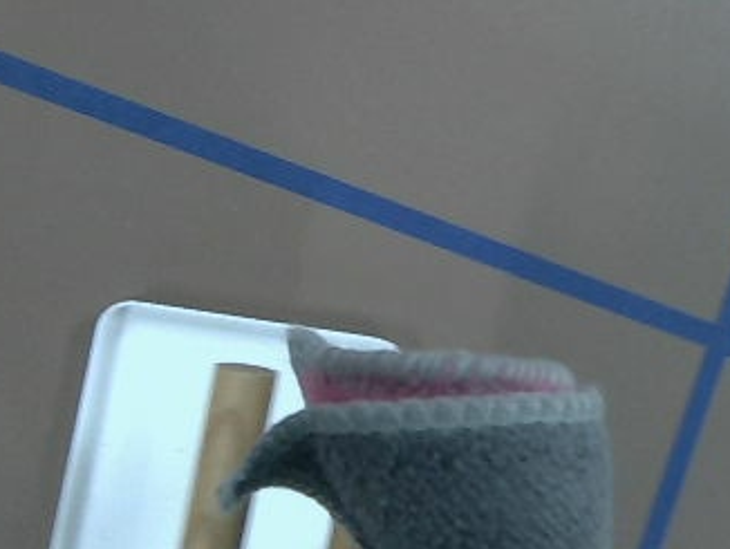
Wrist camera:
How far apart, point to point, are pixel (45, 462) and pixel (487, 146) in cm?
About 18.9 centimetres apart.
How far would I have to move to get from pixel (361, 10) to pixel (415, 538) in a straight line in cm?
About 26.2 centimetres.
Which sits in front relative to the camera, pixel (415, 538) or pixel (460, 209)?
Pixel (415, 538), by the look of it.
